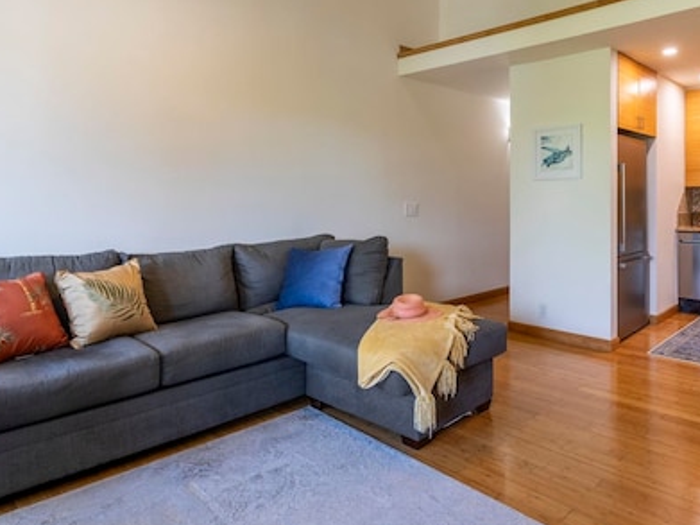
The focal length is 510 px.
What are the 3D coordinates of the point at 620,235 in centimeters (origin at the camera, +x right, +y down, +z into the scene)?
(223, -22, 392)

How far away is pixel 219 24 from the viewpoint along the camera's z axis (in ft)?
12.5

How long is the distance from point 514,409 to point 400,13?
12.6 ft

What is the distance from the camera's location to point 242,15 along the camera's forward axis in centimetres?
392

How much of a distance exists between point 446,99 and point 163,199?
3.07m

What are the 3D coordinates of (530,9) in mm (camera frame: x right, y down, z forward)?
(1674, -2345, 4376)

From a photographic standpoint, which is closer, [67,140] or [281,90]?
[67,140]

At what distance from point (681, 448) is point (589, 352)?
1.59 meters

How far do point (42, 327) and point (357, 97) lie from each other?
118 inches

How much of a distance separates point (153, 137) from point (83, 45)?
65cm

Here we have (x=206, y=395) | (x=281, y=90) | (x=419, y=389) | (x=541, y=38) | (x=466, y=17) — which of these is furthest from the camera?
(x=466, y=17)

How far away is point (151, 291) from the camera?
3355mm

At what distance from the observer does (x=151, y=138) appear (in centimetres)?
364

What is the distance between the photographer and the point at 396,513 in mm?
2145

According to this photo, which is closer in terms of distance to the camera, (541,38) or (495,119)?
(541,38)

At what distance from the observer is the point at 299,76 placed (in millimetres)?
4262

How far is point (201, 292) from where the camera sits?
351 cm

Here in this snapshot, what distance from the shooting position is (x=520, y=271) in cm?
448

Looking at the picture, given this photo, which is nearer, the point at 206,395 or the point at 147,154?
the point at 206,395

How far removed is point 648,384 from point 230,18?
393 centimetres

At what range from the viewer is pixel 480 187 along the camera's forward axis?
18.9 feet

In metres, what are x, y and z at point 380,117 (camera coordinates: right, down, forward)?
(0.31, -1.39, 4.80)

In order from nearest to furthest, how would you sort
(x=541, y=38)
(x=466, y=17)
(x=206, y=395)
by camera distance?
(x=206, y=395) → (x=541, y=38) → (x=466, y=17)
